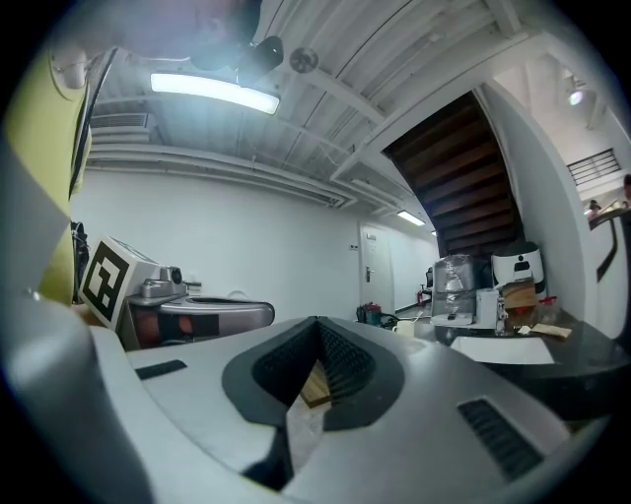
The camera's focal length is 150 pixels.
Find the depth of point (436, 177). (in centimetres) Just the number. 155.1
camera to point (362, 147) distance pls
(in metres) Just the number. 1.522
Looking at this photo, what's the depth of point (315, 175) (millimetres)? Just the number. 2421
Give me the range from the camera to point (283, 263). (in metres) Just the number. 2.182
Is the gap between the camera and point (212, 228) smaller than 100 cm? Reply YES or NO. NO
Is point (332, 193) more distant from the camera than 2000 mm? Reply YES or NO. YES
